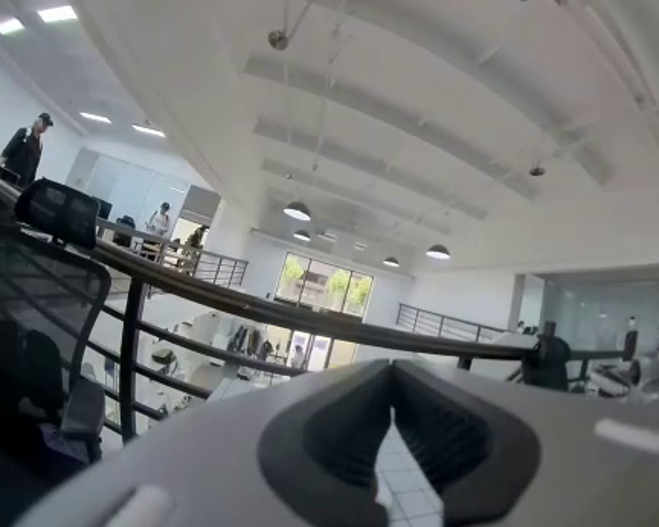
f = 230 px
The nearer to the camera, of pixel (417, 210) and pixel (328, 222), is pixel (417, 210).
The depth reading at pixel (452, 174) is 12.6 ft.
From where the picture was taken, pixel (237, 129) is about 12.4 ft away.
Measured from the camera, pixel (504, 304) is 12.8 ft away.
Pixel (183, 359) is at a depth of 15.3 ft.
